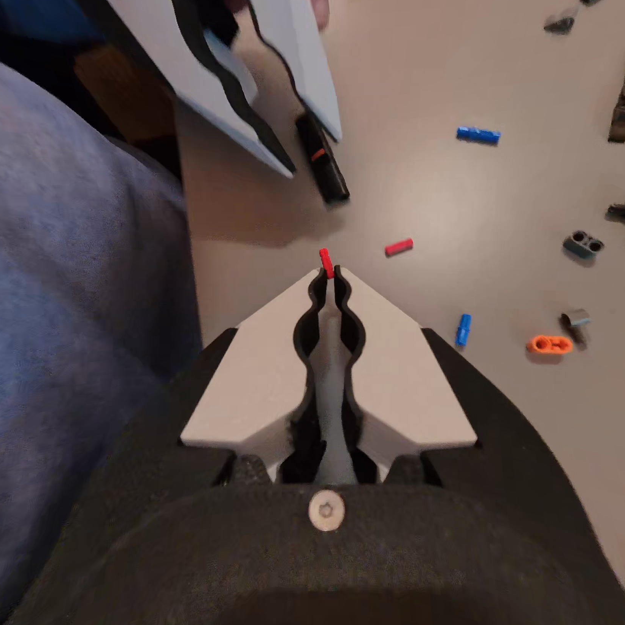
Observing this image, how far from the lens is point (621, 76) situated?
0.503 feet

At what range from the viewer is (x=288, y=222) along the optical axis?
19.5cm

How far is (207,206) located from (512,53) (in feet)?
0.72

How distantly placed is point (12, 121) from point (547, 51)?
1.011 feet

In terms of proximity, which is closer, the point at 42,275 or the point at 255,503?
the point at 255,503

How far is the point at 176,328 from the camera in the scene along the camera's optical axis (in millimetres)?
221

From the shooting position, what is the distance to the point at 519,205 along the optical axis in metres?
0.16

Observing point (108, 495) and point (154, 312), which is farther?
point (154, 312)

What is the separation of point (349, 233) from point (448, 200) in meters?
0.06

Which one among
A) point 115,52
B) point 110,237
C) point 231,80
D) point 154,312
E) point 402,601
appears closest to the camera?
point 402,601

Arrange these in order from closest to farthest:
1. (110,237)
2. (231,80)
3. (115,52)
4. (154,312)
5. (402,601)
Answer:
(402,601) < (231,80) < (110,237) < (154,312) < (115,52)

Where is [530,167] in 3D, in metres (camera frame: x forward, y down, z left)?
(0.158, -0.081, -0.122)

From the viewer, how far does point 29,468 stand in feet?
0.48

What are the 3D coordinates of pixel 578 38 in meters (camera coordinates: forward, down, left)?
(0.164, -0.164, -0.159)

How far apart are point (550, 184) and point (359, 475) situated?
7.13 inches

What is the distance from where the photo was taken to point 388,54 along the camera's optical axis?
200 millimetres

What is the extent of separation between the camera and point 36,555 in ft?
0.54

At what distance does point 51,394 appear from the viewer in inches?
5.87

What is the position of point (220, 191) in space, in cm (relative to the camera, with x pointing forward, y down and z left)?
(21.6, -8.7, 6.3)

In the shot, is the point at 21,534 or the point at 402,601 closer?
the point at 402,601

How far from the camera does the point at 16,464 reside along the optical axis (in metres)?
0.14

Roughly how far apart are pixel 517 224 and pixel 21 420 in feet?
0.82

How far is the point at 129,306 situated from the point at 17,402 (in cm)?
6.6
